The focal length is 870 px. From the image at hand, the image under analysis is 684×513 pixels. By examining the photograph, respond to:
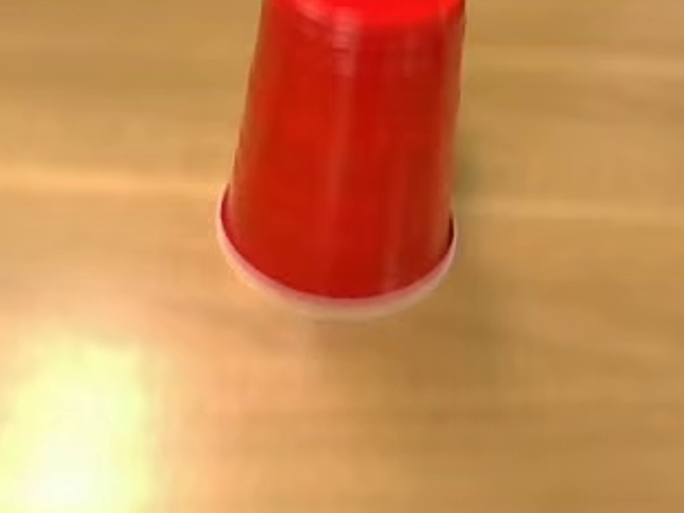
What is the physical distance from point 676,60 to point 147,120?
27.4 centimetres

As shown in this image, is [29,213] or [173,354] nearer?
[173,354]

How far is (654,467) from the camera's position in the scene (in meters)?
0.293

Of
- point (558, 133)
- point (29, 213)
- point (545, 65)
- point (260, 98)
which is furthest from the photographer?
point (545, 65)

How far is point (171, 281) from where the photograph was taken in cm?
32.6

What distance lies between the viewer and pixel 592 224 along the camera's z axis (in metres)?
0.369

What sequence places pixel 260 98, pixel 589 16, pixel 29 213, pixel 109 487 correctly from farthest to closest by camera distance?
pixel 589 16, pixel 29 213, pixel 260 98, pixel 109 487

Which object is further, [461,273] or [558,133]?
[558,133]

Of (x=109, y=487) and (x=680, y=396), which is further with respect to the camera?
(x=680, y=396)

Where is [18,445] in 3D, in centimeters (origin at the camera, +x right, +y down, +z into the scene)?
(-10.4, 6.1, 27.5)

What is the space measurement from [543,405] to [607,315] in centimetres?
5.3

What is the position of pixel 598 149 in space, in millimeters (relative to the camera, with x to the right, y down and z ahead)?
(118, -49, 403)

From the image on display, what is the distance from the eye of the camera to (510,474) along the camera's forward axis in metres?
0.286

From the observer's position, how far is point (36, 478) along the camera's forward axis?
26.8 centimetres

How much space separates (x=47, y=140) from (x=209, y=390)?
14.8 cm

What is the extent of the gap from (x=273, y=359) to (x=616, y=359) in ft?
0.413

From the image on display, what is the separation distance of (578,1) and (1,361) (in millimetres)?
364

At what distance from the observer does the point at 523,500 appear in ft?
0.919

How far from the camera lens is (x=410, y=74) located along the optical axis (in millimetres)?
267

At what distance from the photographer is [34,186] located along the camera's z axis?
13.86 inches

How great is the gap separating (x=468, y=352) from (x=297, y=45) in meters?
0.128

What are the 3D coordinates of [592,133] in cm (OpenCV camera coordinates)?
(11.7, -5.8, 41.0)

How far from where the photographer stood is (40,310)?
31.1 centimetres
